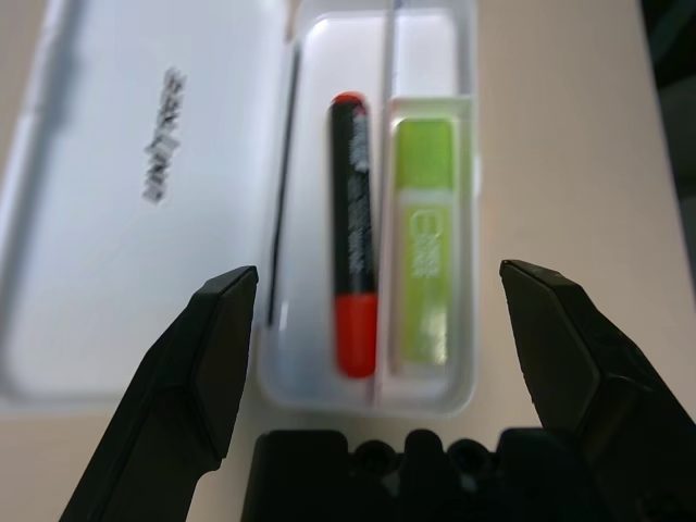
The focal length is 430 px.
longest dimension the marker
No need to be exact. Around 12 centimetres long.
